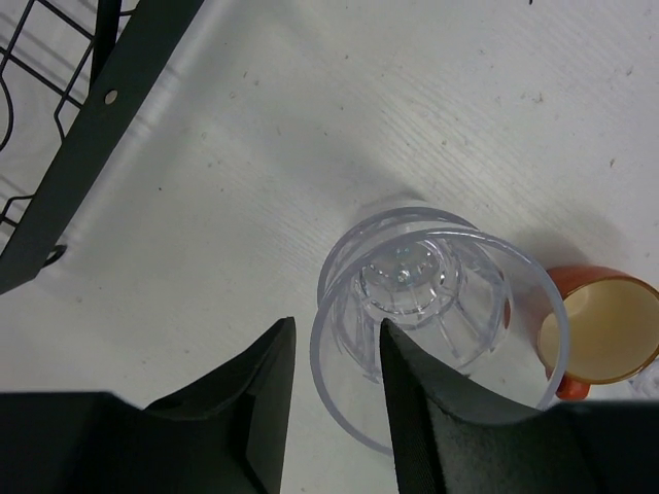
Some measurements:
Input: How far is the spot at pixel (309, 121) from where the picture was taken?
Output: That's 24.1 centimeters.
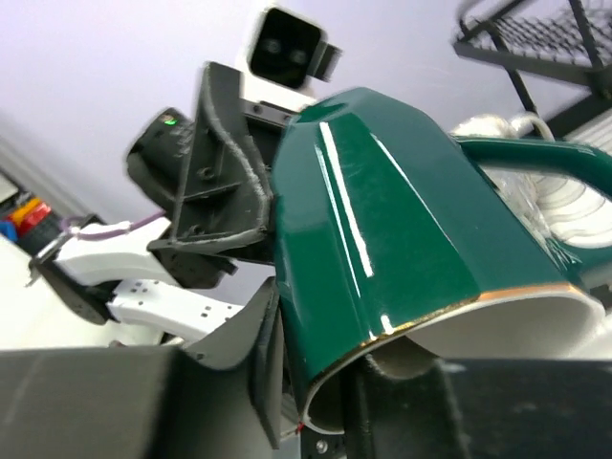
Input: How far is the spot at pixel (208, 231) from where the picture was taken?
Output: That's 18.3 centimeters.
